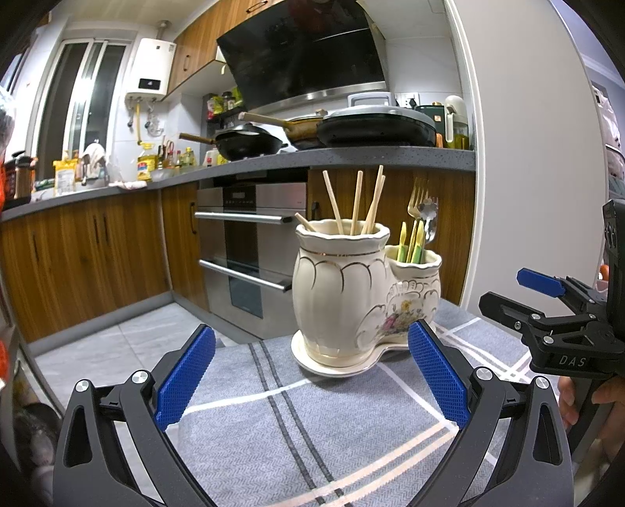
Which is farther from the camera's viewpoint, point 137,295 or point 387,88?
point 137,295

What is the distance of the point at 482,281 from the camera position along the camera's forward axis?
0.354m

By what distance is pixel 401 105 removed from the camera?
908mm

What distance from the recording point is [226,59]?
1.043 m

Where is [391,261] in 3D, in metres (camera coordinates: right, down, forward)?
(0.079, 0.008, 0.234)

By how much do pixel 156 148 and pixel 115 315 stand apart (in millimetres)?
1246

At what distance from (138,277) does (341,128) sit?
1.345 metres

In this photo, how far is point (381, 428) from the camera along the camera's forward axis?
16.3 centimetres

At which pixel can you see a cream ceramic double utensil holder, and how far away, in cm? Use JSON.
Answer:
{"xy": [352, 288], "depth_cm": 19.0}

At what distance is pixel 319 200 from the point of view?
0.639m

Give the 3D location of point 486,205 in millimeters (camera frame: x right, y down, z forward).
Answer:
(297, -82, 327)

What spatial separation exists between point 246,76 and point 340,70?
0.594m

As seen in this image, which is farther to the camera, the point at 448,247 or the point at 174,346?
the point at 174,346

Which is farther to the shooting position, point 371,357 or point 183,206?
point 183,206

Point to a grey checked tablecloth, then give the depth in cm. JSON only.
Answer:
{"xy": [313, 422], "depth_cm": 17.4}

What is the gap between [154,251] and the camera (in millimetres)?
1232

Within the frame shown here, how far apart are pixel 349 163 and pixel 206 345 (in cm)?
52.9

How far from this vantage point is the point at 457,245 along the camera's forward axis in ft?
1.528

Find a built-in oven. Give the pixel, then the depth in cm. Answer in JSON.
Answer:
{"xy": [250, 249], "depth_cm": 83.3}

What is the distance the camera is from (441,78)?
0.770 meters
